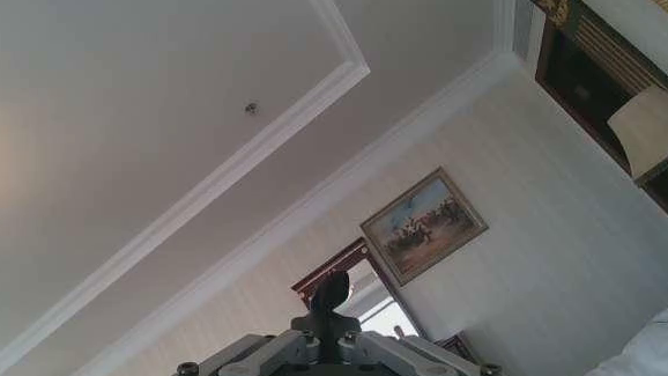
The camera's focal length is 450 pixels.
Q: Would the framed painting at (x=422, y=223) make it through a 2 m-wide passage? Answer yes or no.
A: yes
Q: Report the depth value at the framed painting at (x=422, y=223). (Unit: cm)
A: around 348 cm
